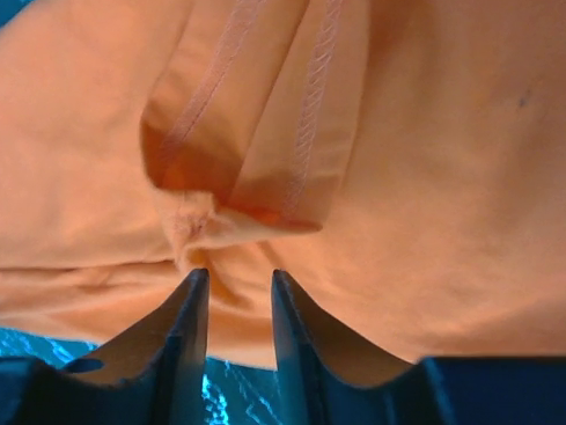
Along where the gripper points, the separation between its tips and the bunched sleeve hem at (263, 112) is 4cm.
